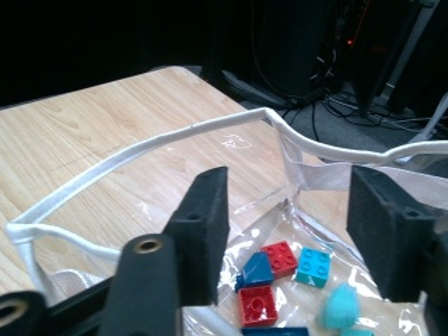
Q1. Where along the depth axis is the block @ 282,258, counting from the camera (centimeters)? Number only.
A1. 32.0

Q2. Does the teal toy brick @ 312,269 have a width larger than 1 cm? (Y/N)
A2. Y

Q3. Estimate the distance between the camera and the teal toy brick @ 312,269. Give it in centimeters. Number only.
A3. 31.4

